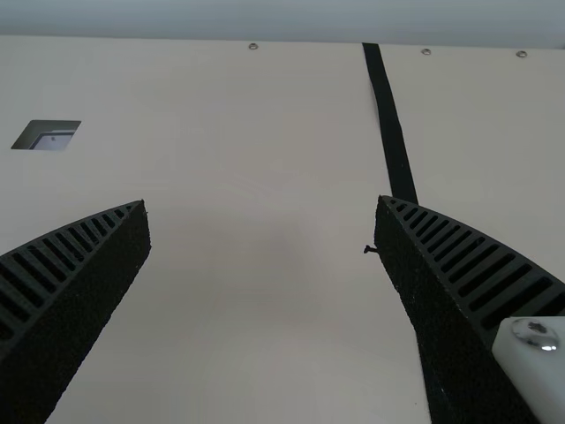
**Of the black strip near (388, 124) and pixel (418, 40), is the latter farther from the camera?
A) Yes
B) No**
A) Yes

